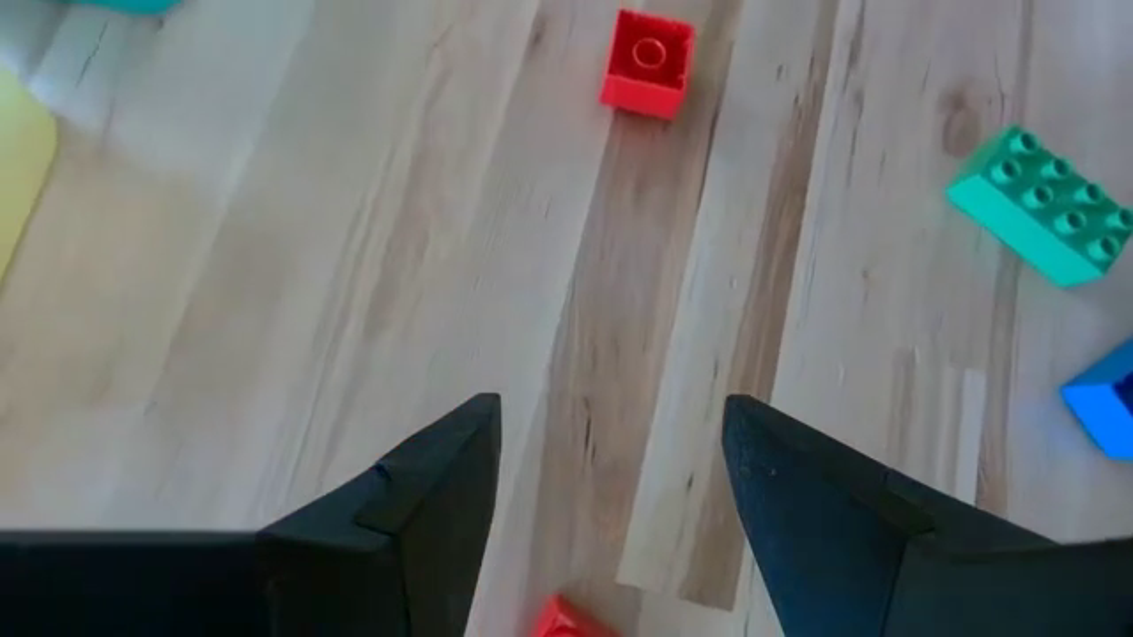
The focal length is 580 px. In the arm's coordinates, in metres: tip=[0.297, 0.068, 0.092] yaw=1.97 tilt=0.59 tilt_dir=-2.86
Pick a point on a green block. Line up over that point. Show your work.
Green block: pixel (1020, 191)
Where the gripper would land: (576, 441)
Offset right in the picture ≈ 0.179 m
Offset up in the picture ≈ 0.097 m
Picture right, in the arm's axes = (cos(yaw), sin(yaw)) = (cos(1.97), sin(1.97)) = (-0.389, 0.921)
Picture up, in the arm's axes = (-sin(yaw), cos(yaw)) = (-0.921, -0.389)
Move = offset right × picture right + offset up × picture up = 0.179 × (-0.389, 0.921) + 0.097 × (-0.921, -0.389) = (-0.159, 0.127) m
Target = tip + move = (0.297, 0.068) + (-0.159, 0.127) = (0.138, 0.195) m
Distance to move = √((-0.159)² + 0.127²) = 0.203 m
Lined up already (within 0.02 m)? 0.203 ≥ 0.02, so no
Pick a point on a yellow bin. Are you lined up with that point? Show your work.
Yellow bin: pixel (41, 135)
Where the gripper would land: (576, 441)
Offset right in the picture ≈ -0.197 m
Offset up in the picture ≈ 0.108 m
Picture right, in the arm's axes = (cos(yaw), sin(yaw)) = (cos(1.97), sin(1.97)) = (-0.389, 0.921)
Picture up, in the arm's axes = (-sin(yaw), cos(yaw)) = (-0.921, -0.389)
Move = offset right × picture right + offset up × picture up = -0.197 × (-0.389, 0.921) + 0.108 × (-0.921, -0.389) = (-0.023, -0.223) m
Target = tip + move = (0.297, 0.068) + (-0.023, -0.223) = (0.274, -0.155) m
Distance to move = √((-0.023)² + (-0.223)²) = 0.224 m
Lined up (within 0.02 m)? 0.224 ≥ 0.02, so no
